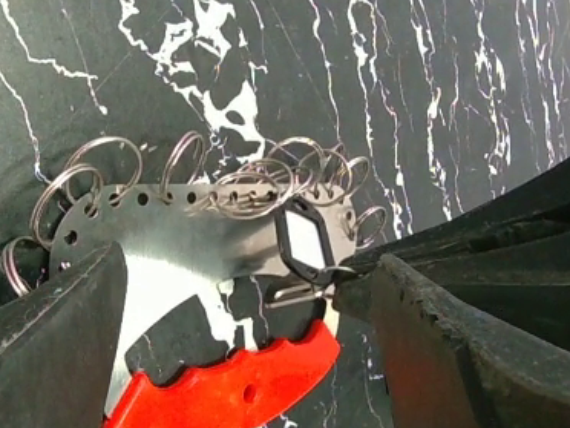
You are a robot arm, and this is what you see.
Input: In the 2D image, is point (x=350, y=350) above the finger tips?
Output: no
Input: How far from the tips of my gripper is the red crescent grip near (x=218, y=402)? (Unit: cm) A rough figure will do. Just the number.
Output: 8
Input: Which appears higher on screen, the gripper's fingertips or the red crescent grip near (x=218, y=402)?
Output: the gripper's fingertips
